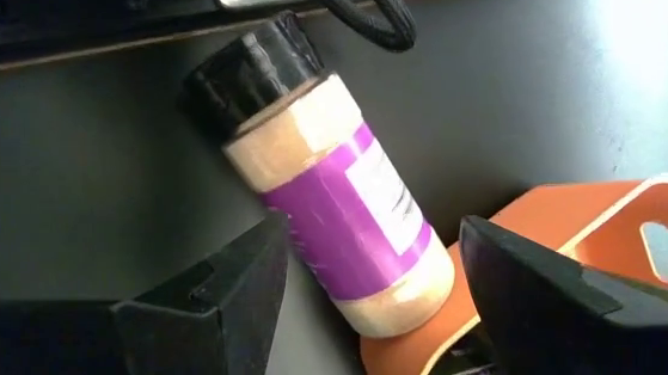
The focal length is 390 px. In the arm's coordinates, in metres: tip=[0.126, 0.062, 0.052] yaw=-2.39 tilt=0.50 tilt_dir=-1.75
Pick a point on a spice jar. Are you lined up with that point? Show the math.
Spice jar: at (276, 106)
Where the gripper would land: (337, 220)
Error right in the image ≈ -0.019 m
Error up in the image ≈ 0.037 m
Image right, in the arm's axes = (cos(yaw), sin(yaw)) = (cos(-2.39), sin(-2.39)) = (-0.731, -0.683)
Image up, in the arm's axes = (-sin(yaw), cos(yaw)) = (0.683, -0.731)
Move = error right * image right + error up * image up = -0.019 * (-0.731, -0.683) + 0.037 * (0.683, -0.731) = (0.039, -0.014) m
Target = tip + move = (0.126, 0.062) + (0.039, -0.014) = (0.165, 0.048) m
Length of the move = sqrt(0.039^2 + (-0.014)^2) = 0.041 m
Lined up (within 0.02 m)? 0.041 >= 0.02, so no
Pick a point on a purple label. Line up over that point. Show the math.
Purple label: at (362, 231)
Where the gripper would land: (337, 220)
Error right in the image ≈ 0.009 m
Error up in the image ≈ -0.004 m
Image right, in the arm's axes = (cos(yaw), sin(yaw)) = (cos(-2.39), sin(-2.39)) = (-0.731, -0.683)
Image up, in the arm's axes = (-sin(yaw), cos(yaw)) = (0.683, -0.731)
Move = error right * image right + error up * image up = 0.009 * (-0.731, -0.683) + (-0.004) * (0.683, -0.731) = (-0.009, -0.003) m
Target = tip + move = (0.126, 0.062) + (-0.009, -0.003) = (0.117, 0.059) m
Length of the move = sqrt((-0.009)^2 + (-0.003)^2) = 0.009 m
Lined up to begin with (within 0.02 m)? 0.009 < 0.02, so yes
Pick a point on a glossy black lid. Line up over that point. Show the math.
Glossy black lid: at (256, 71)
Where the gripper would land: (337, 220)
Error right in the image ≈ -0.025 m
Error up in the image ≈ 0.048 m
Image right, in the arm's axes = (cos(yaw), sin(yaw)) = (cos(-2.39), sin(-2.39)) = (-0.731, -0.683)
Image up, in the arm's axes = (-sin(yaw), cos(yaw)) = (0.683, -0.731)
Move = error right * image right + error up * image up = -0.025 * (-0.731, -0.683) + 0.048 * (0.683, -0.731) = (0.051, -0.018) m
Target = tip + move = (0.126, 0.062) + (0.051, -0.018) = (0.177, 0.044) m
Length of the move = sqrt(0.051^2 + (-0.018)^2) = 0.054 m
Lined up to begin with (within 0.02 m)? 0.054 >= 0.02, so no
